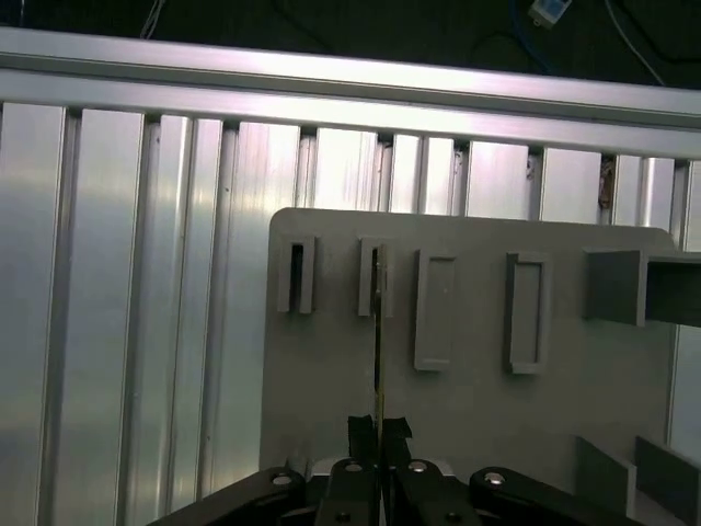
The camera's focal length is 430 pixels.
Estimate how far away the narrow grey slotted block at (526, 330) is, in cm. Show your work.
Physical size ≈ 5.7 cm
Opposite edges: (525, 374), (530, 254)
Apparent size = sqrt((530 - 525)^2 + (374 - 254)^2) = 120 px
Depth = focal length * physical size / apparent size = 430 * 5.7 / 120 = 20.4 cm
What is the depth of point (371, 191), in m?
0.22
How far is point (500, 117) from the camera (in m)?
0.23
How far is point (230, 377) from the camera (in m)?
0.22
